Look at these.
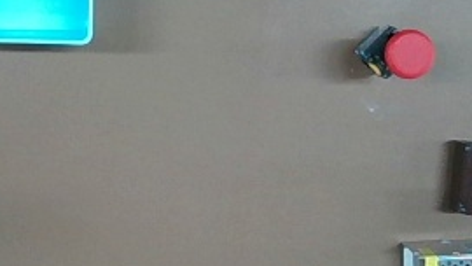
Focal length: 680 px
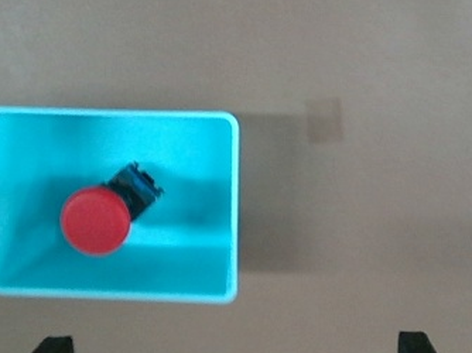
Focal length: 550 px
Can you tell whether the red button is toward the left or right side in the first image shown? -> right
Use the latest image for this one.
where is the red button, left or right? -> left
